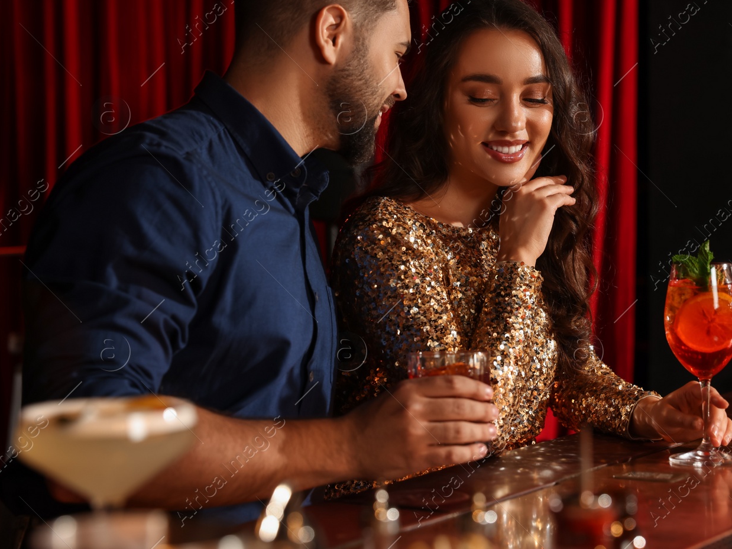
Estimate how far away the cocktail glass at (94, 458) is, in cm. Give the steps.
Opposite edges: (15, 446), (194, 438)
Physical size ≈ 11.5 cm
Size in pixels = √((194 − 15)² + (446 − 438)²) = 179 px
Focal length ≈ 890 px
Depth = focal length × physical size ÷ size in pixels = 890 × 11.5 ÷ 179 = 57.2 cm
